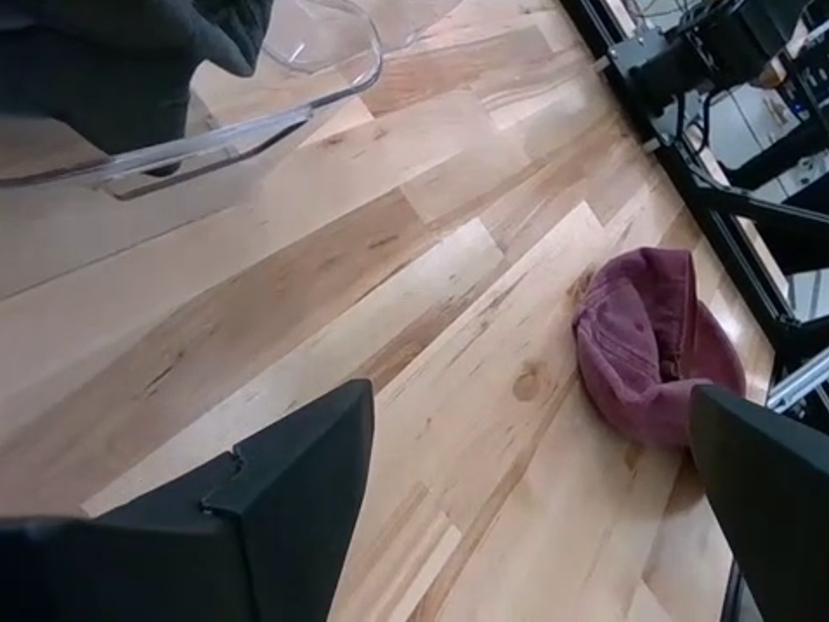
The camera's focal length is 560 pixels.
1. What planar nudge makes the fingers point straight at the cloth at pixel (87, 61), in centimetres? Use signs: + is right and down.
(-12.4, -6.9)
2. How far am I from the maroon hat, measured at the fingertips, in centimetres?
37.8
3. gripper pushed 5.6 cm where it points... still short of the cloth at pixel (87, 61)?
Yes
